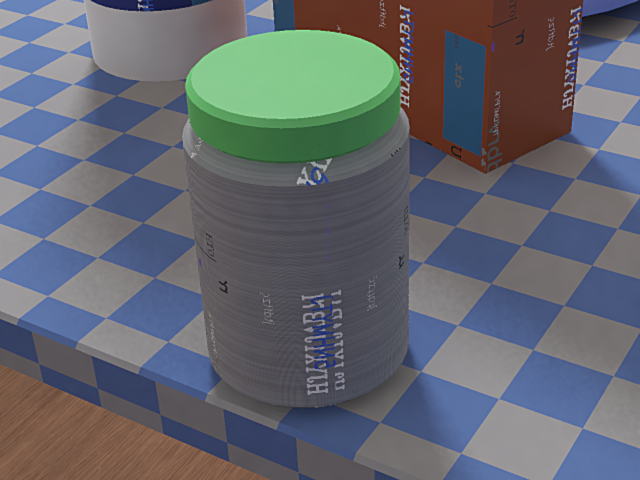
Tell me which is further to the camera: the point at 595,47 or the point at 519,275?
the point at 595,47

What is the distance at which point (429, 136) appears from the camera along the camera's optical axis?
1.779ft

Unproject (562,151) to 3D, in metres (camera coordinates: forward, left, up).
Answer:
(0.536, -0.113, 0.041)

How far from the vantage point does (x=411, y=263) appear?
465mm

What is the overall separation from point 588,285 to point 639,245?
0.121 ft

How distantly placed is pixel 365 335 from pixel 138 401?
10.0 cm

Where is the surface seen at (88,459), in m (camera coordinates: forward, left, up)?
(1.589, 0.321, -0.305)

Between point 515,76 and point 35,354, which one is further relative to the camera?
point 515,76

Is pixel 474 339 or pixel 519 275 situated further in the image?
pixel 519 275

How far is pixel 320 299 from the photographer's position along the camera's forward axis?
0.363 metres

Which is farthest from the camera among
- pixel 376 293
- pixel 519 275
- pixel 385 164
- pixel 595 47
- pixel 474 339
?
pixel 595 47

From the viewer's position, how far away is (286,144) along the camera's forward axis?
335 mm

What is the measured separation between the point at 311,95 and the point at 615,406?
151mm

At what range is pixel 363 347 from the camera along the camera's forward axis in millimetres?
381

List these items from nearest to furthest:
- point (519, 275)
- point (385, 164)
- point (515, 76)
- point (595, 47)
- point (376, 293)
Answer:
point (385, 164)
point (376, 293)
point (519, 275)
point (515, 76)
point (595, 47)

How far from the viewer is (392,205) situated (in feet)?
1.185

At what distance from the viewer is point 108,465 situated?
5.178 ft

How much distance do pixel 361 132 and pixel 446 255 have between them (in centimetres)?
14.0

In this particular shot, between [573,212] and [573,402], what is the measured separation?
12.2 cm

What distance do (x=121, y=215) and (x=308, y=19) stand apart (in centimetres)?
15.3

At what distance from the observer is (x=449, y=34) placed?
0.504 m

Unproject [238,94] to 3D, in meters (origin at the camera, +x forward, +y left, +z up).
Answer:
(0.346, 0.025, 0.044)

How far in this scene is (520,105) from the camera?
20.30 inches
